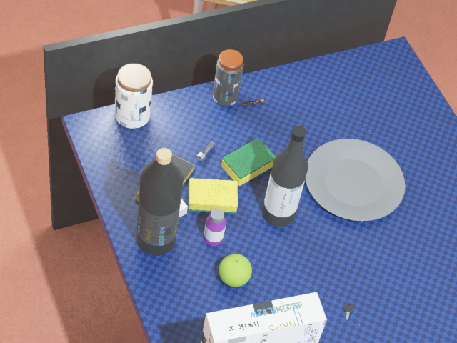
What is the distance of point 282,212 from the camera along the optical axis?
7.743ft

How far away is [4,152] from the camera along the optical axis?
321.6cm

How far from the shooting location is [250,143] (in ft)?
8.19

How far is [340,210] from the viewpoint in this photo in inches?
95.93

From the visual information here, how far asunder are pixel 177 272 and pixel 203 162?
308 millimetres

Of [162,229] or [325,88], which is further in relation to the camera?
[325,88]

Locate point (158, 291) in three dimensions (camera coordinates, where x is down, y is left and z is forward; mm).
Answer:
(258, 149, 2274)

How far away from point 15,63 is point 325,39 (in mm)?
1117

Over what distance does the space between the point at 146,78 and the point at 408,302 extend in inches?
30.60

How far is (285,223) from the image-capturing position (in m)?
2.40

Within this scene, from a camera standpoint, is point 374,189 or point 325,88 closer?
point 374,189

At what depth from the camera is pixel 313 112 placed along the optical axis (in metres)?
2.62

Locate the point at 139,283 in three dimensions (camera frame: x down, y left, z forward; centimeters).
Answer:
(24.1, 19.1, 228.1)

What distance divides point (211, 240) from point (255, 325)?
1.407 feet

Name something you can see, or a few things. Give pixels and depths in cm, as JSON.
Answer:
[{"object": "sponge", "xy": [248, 161], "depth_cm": 246.5}]

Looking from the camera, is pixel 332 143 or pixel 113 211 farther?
pixel 332 143

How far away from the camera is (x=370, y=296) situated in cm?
232.3

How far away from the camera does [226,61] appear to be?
249.5cm
